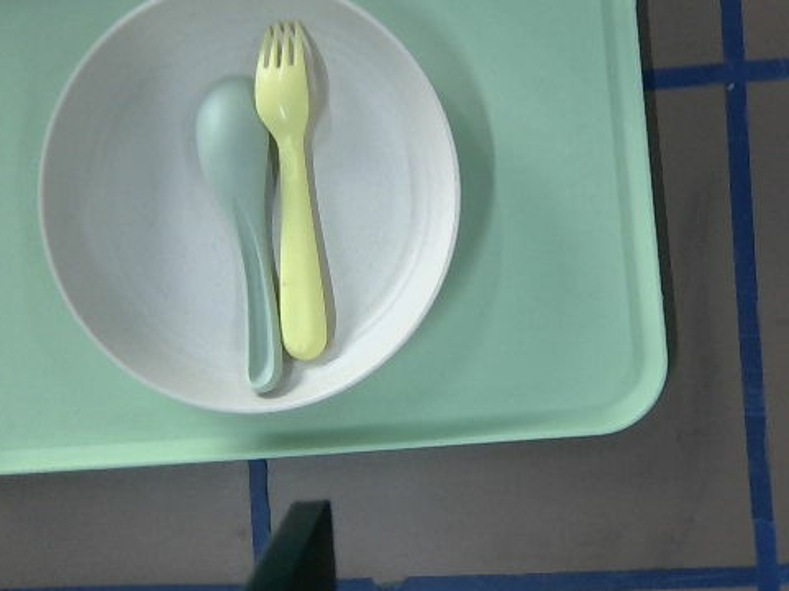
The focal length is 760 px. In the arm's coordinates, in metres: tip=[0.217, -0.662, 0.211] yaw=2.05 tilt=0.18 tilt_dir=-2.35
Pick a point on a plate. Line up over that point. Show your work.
Plate: at (141, 245)
Where the gripper would land: (558, 385)
Offset right in the picture ≈ -0.201 m
Offset up in the picture ≈ 0.073 m
Picture right, in the arm's axes = (cos(yaw), sin(yaw)) = (cos(2.05), sin(2.05)) = (-0.461, 0.887)
Picture up, in the arm's axes = (-sin(yaw), cos(yaw)) = (-0.887, -0.461)
Move = offset right · picture right + offset up · picture up = -0.201 · (-0.461, 0.887) + 0.073 · (-0.887, -0.461) = (0.028, -0.212) m
Goal = tip + move = (0.217, -0.662) + (0.028, -0.212) = (0.245, -0.874) m
Length of the move = √(0.028² + (-0.212)²) = 0.214 m
Lined up before the move (within 0.02 m)? 0.214 ≥ 0.02, so no
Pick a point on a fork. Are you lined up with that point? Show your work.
Fork: at (282, 89)
Where the gripper would land: (558, 385)
Offset right in the picture ≈ -0.123 m
Offset up in the picture ≈ 0.141 m
Picture right, in the arm's axes = (cos(yaw), sin(yaw)) = (cos(2.05), sin(2.05)) = (-0.461, 0.887)
Picture up, in the arm's axes = (-sin(yaw), cos(yaw)) = (-0.887, -0.461)
Move = offset right · picture right + offset up · picture up = -0.123 · (-0.461, 0.887) + 0.141 · (-0.887, -0.461) = (-0.068, -0.174) m
Goal = tip + move = (0.217, -0.662) + (-0.068, -0.174) = (0.149, -0.836) m
Length of the move = √((-0.068)² + (-0.174)²) = 0.187 m
Lined up (within 0.02 m)? 0.187 ≥ 0.02, so no
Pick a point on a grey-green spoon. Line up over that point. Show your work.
Grey-green spoon: at (232, 133)
Where the gripper would land: (558, 385)
Offset right in the picture ≈ -0.147 m
Offset up in the picture ≈ 0.123 m
Picture right, in the arm's axes = (cos(yaw), sin(yaw)) = (cos(2.05), sin(2.05)) = (-0.461, 0.887)
Picture up, in the arm's axes = (-sin(yaw), cos(yaw)) = (-0.887, -0.461)
Move = offset right · picture right + offset up · picture up = -0.147 · (-0.461, 0.887) + 0.123 · (-0.887, -0.461) = (-0.041, -0.187) m
Goal = tip + move = (0.217, -0.662) + (-0.041, -0.187) = (0.176, -0.849) m
Length of the move = √((-0.041)² + (-0.187)²) = 0.191 m
Lined up before the move (within 0.02 m)? 0.191 ≥ 0.02, so no
